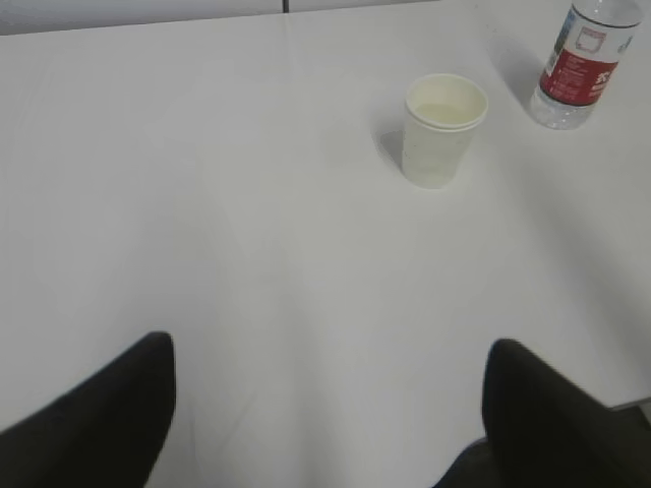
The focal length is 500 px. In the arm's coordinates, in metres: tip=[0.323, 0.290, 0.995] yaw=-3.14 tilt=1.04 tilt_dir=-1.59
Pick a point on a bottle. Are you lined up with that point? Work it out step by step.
Bottle: pixel (597, 31)
Going straight down, the gripper lands: below the image
Gap right in the image ≈ 0.233 m
Gap up in the image ≈ 0.360 m
Image right, in the arm's axes = (cos(yaw), sin(yaw)) = (cos(-3.14), sin(-3.14)) = (-1.000, -0.002)
Image up, in the arm's axes = (-sin(yaw), cos(yaw)) = (0.002, -1.000)
Move = gap right · image right + gap up · image up = 0.233 · (-1.000, -0.002) + 0.360 · (0.002, -1.000) = (-0.232, -0.360) m
New position = tip + move = (0.323, 0.290) + (-0.232, -0.360) = (0.091, -0.070) m
Distance to move = √((-0.232)² + (-0.360)²) = 0.428 m
Lined up (within 0.02 m)? 0.428 ≥ 0.02, so no
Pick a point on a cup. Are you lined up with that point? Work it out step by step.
Cup: pixel (446, 106)
Going straight down, the gripper lands: below the image
Gap right in the image ≈ 0.109 m
Gap up in the image ≈ 0.323 m
Image right, in the arm's axes = (cos(yaw), sin(yaw)) = (cos(-3.14), sin(-3.14)) = (-1.000, -0.002)
Image up, in the arm's axes = (-sin(yaw), cos(yaw)) = (0.002, -1.000)
Move = gap right · image right + gap up · image up = 0.109 · (-1.000, -0.002) + 0.323 · (0.002, -1.000) = (-0.108, -0.323) m
New position = tip + move = (0.323, 0.290) + (-0.108, -0.323) = (0.215, -0.033) m
Distance to move = √((-0.108)² + (-0.323)²) = 0.341 m
Lined up (within 0.02 m)? 0.341 ≥ 0.02, so no
